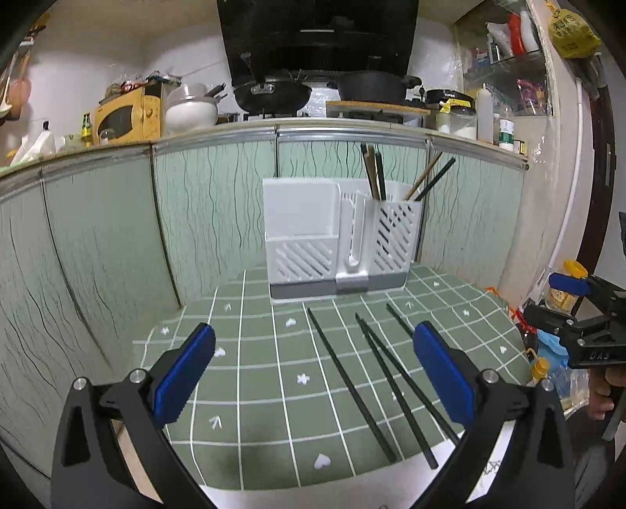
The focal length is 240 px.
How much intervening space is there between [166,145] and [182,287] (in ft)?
1.79

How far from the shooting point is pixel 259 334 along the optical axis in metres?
0.31

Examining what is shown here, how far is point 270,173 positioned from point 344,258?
1.397ft

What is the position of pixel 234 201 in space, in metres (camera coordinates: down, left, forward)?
(-0.179, 0.242, 0.703)

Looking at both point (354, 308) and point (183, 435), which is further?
point (354, 308)

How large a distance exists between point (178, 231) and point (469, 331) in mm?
869

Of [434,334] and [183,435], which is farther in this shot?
[183,435]

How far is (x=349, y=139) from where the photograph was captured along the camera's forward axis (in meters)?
0.61

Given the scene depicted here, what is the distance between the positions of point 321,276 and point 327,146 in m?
0.43

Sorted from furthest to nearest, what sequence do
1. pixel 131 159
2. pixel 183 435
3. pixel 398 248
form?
pixel 131 159 > pixel 398 248 > pixel 183 435

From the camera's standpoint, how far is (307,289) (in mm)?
370

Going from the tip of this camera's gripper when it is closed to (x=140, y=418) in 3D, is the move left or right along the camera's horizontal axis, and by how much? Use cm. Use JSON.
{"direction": "left", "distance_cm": 5.0}

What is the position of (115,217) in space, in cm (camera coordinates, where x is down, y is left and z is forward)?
(-12.1, 57.1, 51.4)

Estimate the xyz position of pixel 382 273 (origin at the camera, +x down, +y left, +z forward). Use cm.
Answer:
(2.4, -11.4, 38.5)

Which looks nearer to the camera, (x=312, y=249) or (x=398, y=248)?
(x=312, y=249)

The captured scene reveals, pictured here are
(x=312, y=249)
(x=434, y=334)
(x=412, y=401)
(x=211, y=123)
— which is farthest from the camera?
(x=211, y=123)

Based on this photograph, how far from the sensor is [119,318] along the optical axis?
1.741 feet

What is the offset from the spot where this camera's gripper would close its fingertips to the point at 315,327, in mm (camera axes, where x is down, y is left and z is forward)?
(60, -3, 193)

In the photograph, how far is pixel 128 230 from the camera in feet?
1.90

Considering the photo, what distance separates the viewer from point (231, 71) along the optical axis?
894 millimetres

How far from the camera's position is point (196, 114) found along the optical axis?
0.59 metres

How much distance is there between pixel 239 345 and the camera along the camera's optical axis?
28.9 centimetres

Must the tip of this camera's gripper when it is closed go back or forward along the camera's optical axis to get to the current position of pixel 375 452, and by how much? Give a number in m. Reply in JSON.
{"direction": "forward", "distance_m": 0.032}

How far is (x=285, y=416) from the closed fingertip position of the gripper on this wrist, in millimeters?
143

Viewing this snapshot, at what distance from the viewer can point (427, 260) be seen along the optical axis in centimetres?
74.1

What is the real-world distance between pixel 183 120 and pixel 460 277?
42.68 inches

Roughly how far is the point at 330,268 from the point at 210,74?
4.423ft
